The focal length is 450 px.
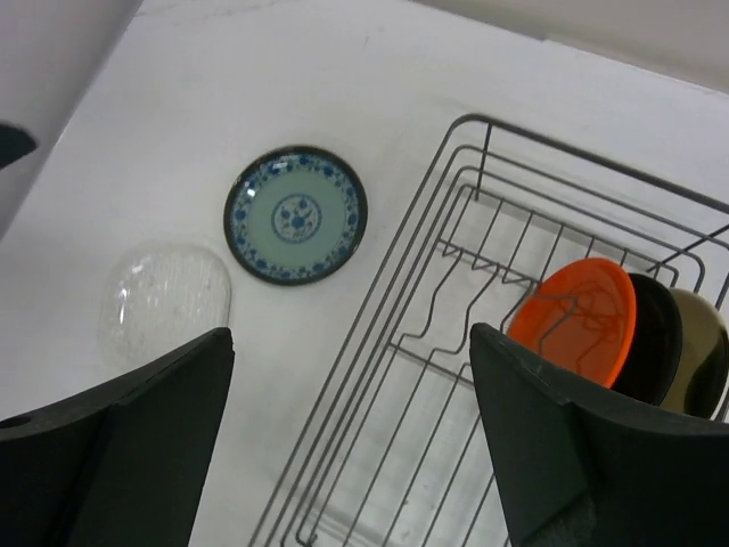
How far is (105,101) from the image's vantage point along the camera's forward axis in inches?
20.76

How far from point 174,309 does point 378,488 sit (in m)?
0.270

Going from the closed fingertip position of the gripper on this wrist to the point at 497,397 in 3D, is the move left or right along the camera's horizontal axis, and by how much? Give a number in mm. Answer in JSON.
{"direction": "right", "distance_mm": 40}

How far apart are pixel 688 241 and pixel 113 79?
65.0cm

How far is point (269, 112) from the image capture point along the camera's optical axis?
499 mm

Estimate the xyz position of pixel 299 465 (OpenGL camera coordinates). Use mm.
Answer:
(-64, -178, -422)

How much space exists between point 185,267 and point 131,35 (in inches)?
12.05

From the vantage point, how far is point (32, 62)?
0.509 m

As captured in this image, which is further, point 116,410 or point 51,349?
point 51,349

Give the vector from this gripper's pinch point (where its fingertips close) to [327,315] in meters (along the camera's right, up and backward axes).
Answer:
(-0.034, -0.019, -0.298)

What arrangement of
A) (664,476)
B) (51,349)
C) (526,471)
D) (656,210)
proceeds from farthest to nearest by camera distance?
(51,349), (656,210), (526,471), (664,476)

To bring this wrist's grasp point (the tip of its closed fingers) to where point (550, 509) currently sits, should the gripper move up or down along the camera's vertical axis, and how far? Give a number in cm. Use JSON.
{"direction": "down", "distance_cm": 2.5}

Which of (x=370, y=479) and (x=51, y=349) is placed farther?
(x=51, y=349)

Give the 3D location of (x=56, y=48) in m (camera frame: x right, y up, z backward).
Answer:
(-0.366, 0.270, -0.525)

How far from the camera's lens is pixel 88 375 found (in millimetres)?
463

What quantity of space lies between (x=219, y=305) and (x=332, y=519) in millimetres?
232

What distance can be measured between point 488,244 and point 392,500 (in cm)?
25.7

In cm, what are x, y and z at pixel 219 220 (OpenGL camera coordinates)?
(-15.8, 6.0, -48.0)

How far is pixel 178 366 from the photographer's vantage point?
10.7 centimetres

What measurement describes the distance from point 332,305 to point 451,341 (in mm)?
121

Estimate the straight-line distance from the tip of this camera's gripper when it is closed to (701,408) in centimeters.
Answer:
24.8

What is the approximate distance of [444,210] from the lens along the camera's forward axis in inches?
17.91

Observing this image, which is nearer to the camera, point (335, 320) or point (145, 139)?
point (335, 320)

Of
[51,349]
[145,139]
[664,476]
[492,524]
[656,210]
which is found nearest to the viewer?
[664,476]

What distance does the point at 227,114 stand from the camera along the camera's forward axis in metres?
0.505

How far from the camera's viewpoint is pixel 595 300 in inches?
12.88

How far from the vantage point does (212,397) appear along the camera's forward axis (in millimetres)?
128
